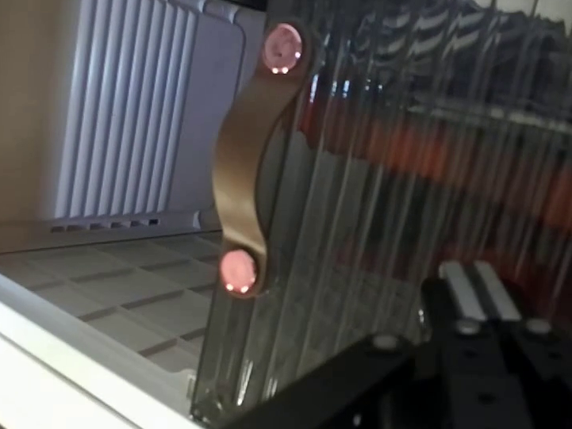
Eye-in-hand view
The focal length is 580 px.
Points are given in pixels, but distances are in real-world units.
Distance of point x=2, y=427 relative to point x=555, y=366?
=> 28.2 cm
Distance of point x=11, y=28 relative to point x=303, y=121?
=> 23.4 cm
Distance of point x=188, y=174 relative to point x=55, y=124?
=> 13.8 cm
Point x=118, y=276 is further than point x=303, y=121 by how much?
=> 20.4 cm
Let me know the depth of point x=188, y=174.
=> 52.7 cm
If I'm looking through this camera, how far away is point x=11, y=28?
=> 34.9 cm
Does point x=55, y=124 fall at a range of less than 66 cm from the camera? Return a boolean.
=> true
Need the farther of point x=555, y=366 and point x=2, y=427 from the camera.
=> point x=2, y=427
